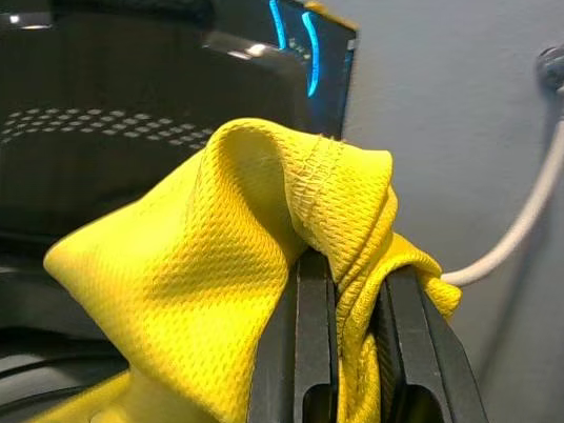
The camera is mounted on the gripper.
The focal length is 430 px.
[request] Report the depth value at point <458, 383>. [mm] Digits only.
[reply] 67
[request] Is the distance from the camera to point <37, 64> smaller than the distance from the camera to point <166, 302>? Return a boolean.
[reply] False
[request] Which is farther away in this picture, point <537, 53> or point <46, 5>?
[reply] point <537, 53>
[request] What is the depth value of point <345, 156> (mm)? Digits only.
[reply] 89
